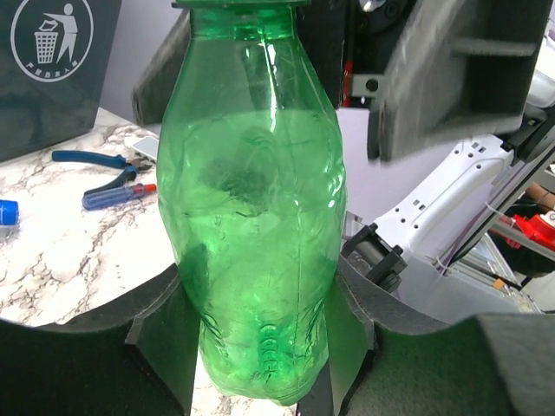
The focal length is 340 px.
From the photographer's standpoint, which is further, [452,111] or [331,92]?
[331,92]

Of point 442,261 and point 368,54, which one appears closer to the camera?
point 368,54

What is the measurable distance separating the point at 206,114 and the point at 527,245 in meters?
1.436

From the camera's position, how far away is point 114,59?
72.6 cm

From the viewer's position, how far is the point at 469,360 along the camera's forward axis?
1.49 inches

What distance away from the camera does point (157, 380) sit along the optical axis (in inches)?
3.33

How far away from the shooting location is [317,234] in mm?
93

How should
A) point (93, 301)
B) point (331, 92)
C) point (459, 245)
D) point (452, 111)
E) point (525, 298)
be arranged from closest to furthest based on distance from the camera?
point (452, 111) → point (331, 92) → point (93, 301) → point (459, 245) → point (525, 298)

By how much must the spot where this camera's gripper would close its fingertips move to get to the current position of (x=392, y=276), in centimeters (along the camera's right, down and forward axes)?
(15.6, 6.8, 30.4)

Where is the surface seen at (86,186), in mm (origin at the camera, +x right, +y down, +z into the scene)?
(-307, -40, 533)

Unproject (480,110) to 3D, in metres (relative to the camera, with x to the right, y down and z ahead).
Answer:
(0.068, -0.035, 0.115)

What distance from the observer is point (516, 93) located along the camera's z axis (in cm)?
11.0

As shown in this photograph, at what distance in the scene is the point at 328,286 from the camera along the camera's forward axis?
0.114 meters

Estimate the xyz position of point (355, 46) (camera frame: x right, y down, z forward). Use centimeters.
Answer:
(3.5, -7.7, 15.7)

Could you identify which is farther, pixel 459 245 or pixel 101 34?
pixel 459 245

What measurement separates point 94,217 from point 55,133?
185 millimetres

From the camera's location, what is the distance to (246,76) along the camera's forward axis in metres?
0.077

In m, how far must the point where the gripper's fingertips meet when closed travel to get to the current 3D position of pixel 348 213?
0.683

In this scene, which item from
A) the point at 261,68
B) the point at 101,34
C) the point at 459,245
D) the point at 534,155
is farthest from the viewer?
the point at 459,245

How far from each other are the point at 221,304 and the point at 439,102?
83 millimetres

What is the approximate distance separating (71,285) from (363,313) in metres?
0.416

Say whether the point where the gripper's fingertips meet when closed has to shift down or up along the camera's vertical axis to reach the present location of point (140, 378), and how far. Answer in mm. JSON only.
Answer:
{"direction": "down", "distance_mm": 18}

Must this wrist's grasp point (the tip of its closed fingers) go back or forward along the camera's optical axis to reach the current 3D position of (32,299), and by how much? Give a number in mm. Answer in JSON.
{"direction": "forward", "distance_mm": 214}

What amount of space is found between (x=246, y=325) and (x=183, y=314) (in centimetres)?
2.0

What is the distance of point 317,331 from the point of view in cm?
12.0

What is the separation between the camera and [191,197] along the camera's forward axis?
8.7 centimetres

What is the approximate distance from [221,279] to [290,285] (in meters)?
0.020
